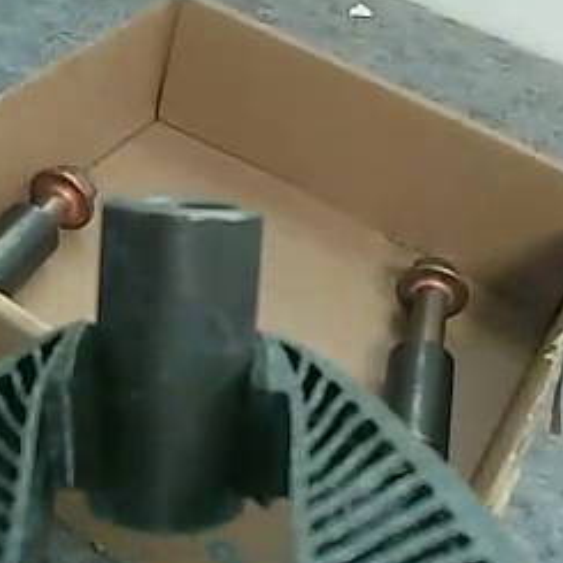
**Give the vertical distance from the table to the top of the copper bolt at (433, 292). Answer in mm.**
20 mm

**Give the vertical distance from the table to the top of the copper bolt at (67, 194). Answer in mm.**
21 mm

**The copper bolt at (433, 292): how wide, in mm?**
20 mm

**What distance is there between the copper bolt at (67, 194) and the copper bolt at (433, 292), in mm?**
111 mm

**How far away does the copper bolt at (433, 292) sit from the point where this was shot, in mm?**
303 mm

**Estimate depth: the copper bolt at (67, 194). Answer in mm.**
305 mm

